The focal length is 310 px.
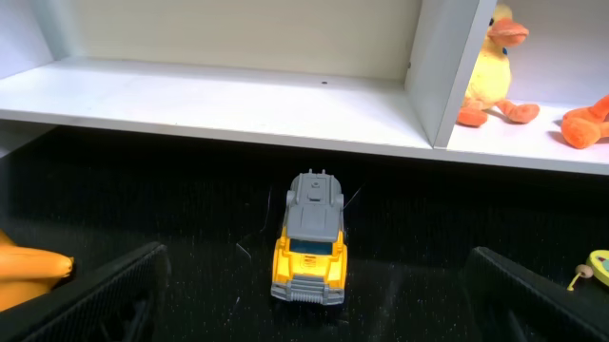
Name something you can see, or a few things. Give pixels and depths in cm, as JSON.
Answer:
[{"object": "toy truck", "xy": [309, 237], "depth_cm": 22.6}]

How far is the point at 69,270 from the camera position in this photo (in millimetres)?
248

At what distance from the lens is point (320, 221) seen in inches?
9.28

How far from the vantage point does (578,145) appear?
293mm

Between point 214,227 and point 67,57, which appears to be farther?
point 67,57

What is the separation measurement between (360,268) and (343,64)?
0.291 meters

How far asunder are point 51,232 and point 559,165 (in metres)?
0.497

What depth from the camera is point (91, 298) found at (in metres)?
0.069

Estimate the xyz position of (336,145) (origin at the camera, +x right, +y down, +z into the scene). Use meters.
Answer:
(0.037, -0.025, 0.301)

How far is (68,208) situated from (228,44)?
29.5 centimetres

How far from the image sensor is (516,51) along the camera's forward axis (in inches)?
14.66

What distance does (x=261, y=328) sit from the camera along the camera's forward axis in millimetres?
235

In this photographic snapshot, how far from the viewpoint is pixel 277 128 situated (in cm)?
31.0

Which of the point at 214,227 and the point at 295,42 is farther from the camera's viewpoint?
the point at 295,42

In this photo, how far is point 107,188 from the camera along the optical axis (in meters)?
0.370

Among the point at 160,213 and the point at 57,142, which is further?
the point at 57,142

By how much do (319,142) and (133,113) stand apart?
20.0 cm

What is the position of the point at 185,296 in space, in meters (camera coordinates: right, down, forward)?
(-0.094, 0.104, 0.255)
